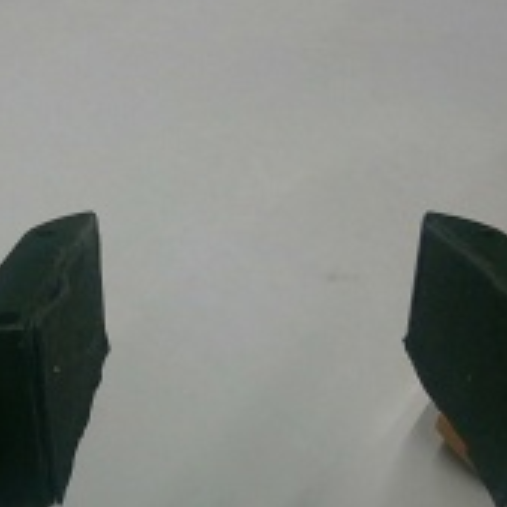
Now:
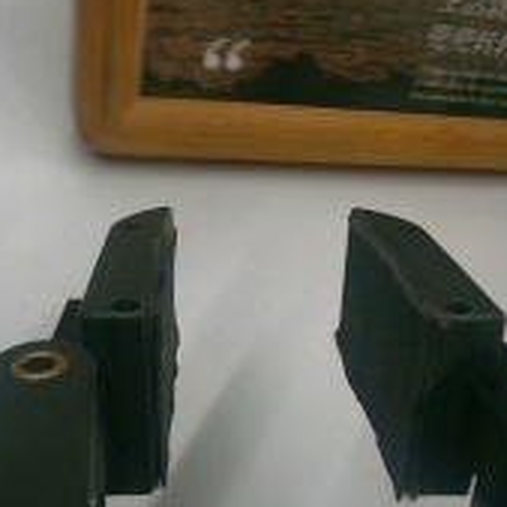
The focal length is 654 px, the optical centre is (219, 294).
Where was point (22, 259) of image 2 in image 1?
[296, 459]
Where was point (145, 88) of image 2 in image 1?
hidden
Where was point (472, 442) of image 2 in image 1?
on the gripper
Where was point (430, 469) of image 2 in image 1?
on the gripper
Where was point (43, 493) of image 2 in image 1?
on the gripper
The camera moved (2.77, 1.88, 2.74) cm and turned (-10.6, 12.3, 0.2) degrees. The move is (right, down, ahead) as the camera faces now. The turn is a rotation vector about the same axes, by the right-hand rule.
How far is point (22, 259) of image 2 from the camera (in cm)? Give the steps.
In image 1: (296, 459)
Lens distortion: small
Corrected for the turn = (296, 459) rotated by (10.6, -12.3, -0.2) degrees = (155, 334)
Disparity in x = 155 - 22 = 133 px
Pixels from centre = 155 - 219 = -64 px
Depth = (focal length * move right - pixels from centre * move ahead) / disparity = (654 * 2.77 - (-64) * 2.74) / 133 = (1811.58 - (-175.36)) / 133 = 1986.94 / 133 = 14.9 cm
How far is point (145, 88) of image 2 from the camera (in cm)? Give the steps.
In image 1: hidden, so can't triangulate
Estimated depth ~ 16.2 cm
